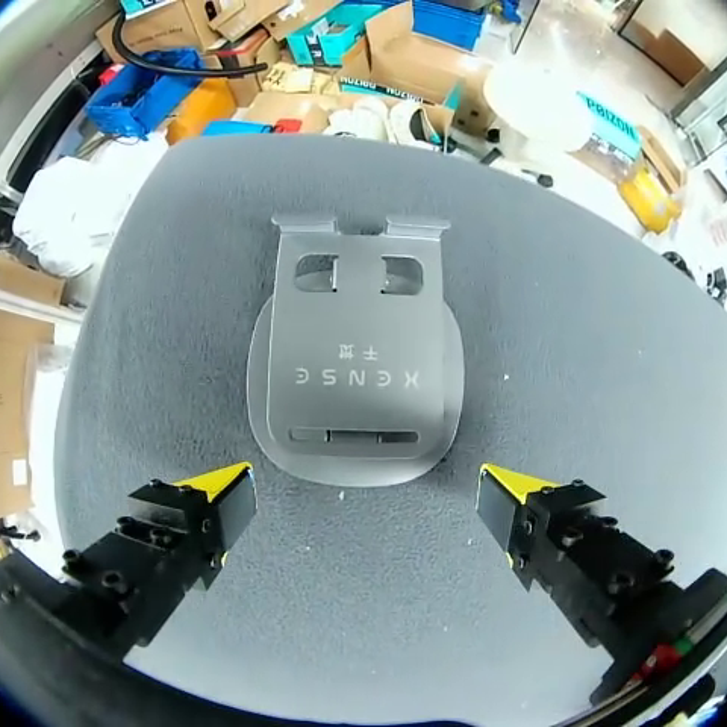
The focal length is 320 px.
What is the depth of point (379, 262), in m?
0.107
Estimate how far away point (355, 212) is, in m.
0.128
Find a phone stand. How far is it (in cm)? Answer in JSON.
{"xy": [356, 371], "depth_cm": 10.3}
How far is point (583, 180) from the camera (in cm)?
98.2
